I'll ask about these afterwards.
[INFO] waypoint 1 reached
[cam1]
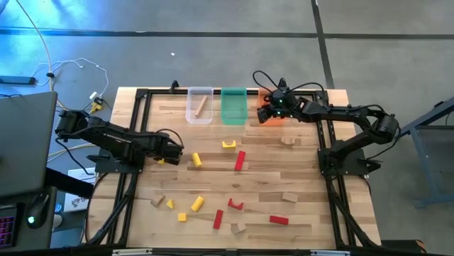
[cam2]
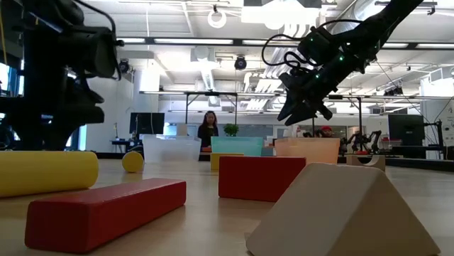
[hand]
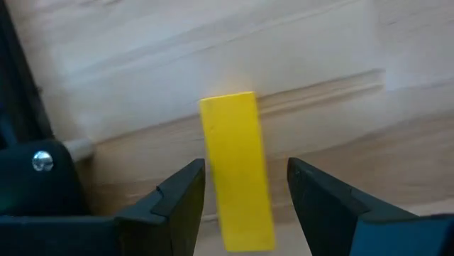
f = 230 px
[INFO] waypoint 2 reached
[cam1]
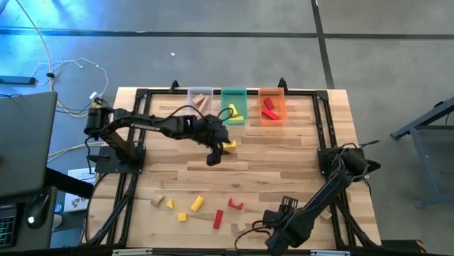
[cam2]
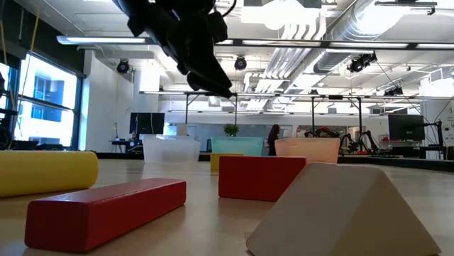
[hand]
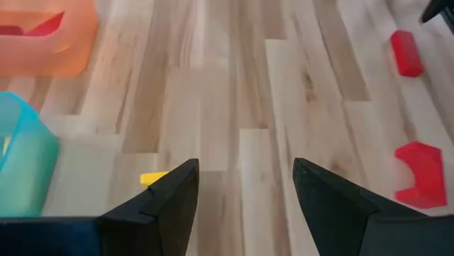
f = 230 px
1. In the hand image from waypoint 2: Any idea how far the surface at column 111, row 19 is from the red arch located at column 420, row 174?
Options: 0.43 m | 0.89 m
0.43 m
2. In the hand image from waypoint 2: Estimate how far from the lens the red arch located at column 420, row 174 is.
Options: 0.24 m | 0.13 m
0.24 m
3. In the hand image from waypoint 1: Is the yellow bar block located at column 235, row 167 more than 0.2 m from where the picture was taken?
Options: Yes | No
No
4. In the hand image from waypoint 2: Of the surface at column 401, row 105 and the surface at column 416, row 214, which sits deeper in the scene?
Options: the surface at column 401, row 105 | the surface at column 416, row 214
the surface at column 401, row 105
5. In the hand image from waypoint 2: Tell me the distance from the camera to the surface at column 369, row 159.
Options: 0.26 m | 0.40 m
0.26 m
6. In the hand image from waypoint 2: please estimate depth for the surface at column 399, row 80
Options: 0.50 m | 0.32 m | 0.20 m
0.32 m
